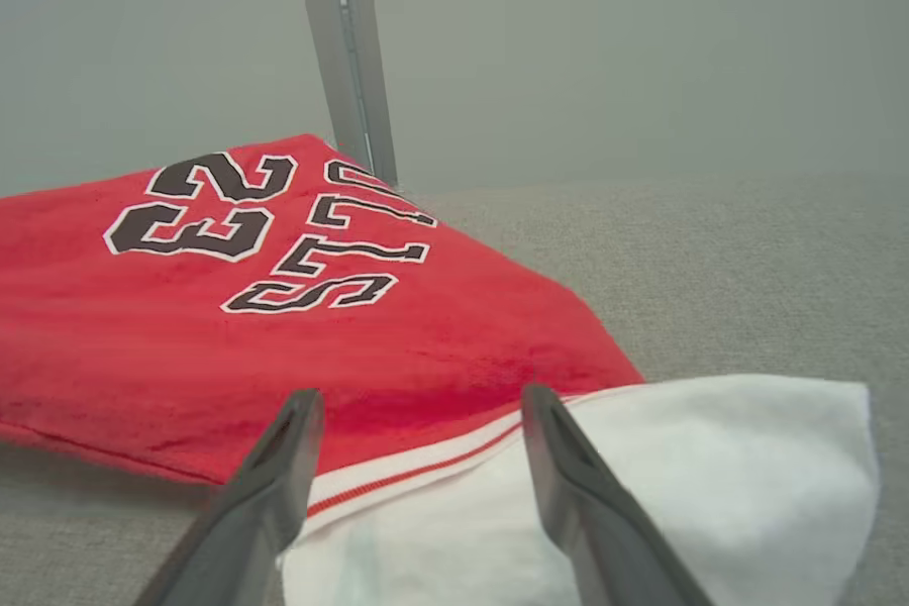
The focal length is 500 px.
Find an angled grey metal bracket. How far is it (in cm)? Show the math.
Pixel: (351, 77)
Endpoints: (325, 96), (385, 87)
Span in the image = √((385 − 325)² + (96 − 87)²) = 61 px
Real span ≈ 6.6 cm
Depth = focal length × real span ÷ span in the image = 500 × 6.6 ÷ 61 = 54.1 cm
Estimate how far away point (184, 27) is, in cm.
50.1
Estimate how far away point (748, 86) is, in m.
0.484
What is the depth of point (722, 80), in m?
0.485
